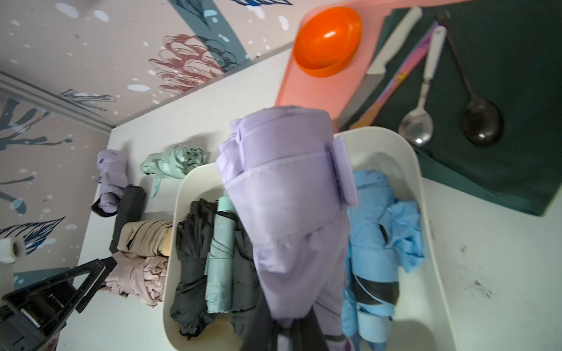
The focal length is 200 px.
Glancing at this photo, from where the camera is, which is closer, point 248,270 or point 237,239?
point 248,270

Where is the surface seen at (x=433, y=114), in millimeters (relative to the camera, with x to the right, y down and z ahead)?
(204, -74, 265)

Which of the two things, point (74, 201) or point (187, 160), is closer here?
point (187, 160)

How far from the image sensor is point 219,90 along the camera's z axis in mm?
501

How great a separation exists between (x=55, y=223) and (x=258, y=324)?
885 millimetres

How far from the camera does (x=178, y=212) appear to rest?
13.58 inches

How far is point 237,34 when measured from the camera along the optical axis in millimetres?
462

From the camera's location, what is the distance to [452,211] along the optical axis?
0.792ft

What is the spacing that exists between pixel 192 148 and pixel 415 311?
439 mm

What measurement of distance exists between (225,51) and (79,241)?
0.741 m

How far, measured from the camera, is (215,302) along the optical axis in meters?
0.272

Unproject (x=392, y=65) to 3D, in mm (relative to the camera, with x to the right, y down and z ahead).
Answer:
(174, -159, 310)

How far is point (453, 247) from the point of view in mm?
233

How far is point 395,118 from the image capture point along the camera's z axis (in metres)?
0.288

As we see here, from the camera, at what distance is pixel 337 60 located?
336mm

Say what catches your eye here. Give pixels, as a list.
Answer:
- lilac umbrella (282, 197)

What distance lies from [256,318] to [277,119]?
69 mm

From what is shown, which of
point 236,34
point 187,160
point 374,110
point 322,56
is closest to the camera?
point 374,110
